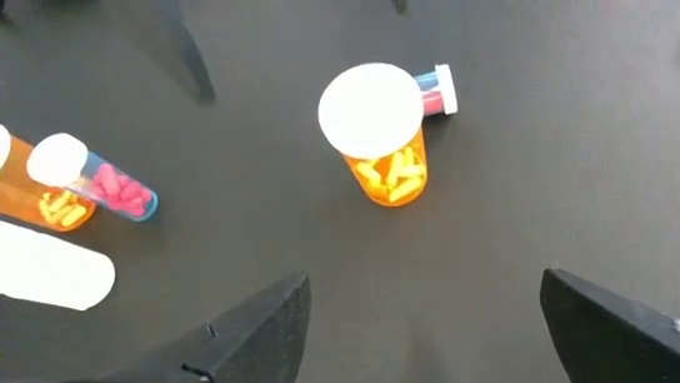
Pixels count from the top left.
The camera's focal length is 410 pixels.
Discarding the one that sits higher in the picture, which of the orange bottle at (43, 205) or the white cap at (370, 112) is kept?

the orange bottle

After a 90-degree counterclockwise rotation of the image, is the orange bottle at (43, 205) positioned above or below the white cap at (370, 112)?

below

If this photo is mirrored horizontally, which side of the orange bottle at (43, 205) will the white cap at (370, 112) be on, right or left?

left

